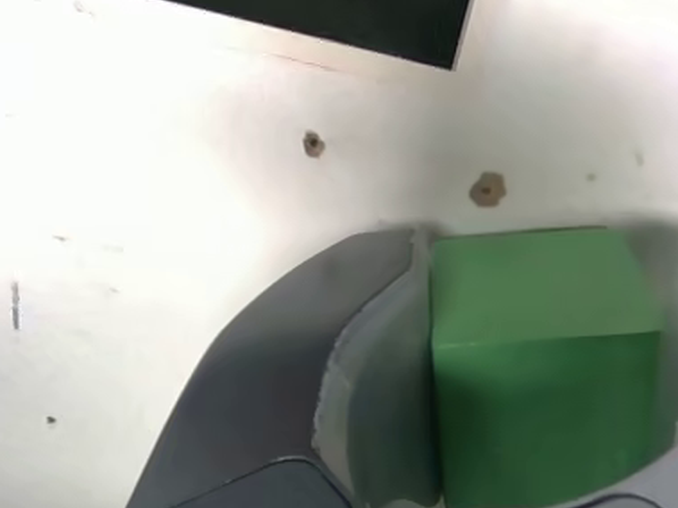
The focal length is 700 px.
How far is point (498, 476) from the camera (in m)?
0.123
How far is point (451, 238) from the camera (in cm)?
15.4
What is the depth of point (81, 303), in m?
0.161
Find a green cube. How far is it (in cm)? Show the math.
Location: (544, 317)
Opposite edges: (433, 375), (656, 361)
Size in pixels = √((656 − 433)² + (375 − 361)²) = 223 px
Physical size ≈ 3.7 cm
Depth = focal length × physical size ÷ size in pixels = 700 × 3.7 ÷ 223 = 11.6 cm
